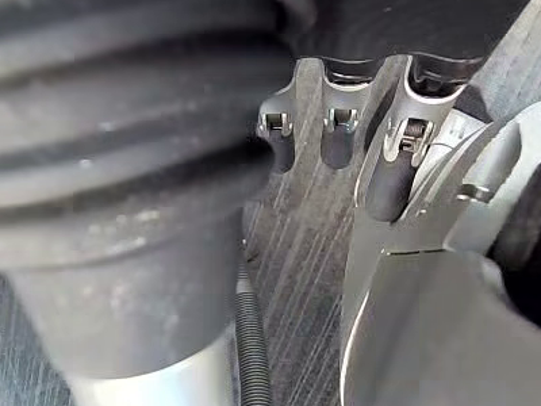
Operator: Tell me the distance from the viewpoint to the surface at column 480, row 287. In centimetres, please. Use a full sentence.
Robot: From where the picture was taken, the surface at column 480, row 287 is about 9.5 cm away.
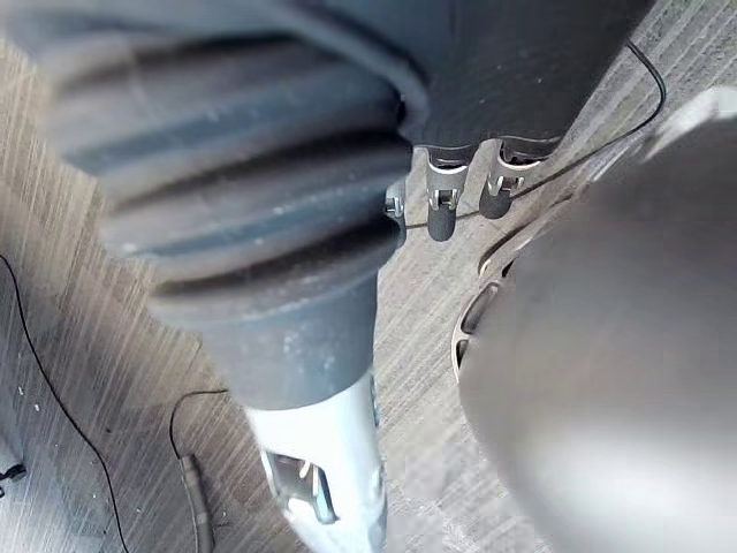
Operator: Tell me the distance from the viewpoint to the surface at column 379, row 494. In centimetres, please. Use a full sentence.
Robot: From where the picture was taken, the surface at column 379, row 494 is about 9.1 cm away.
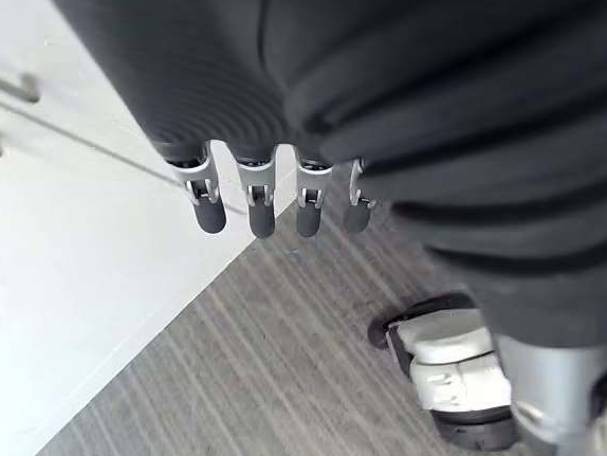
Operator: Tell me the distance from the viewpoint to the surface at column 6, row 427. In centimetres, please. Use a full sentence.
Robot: From where the picture was taken, the surface at column 6, row 427 is about 82.7 cm away.
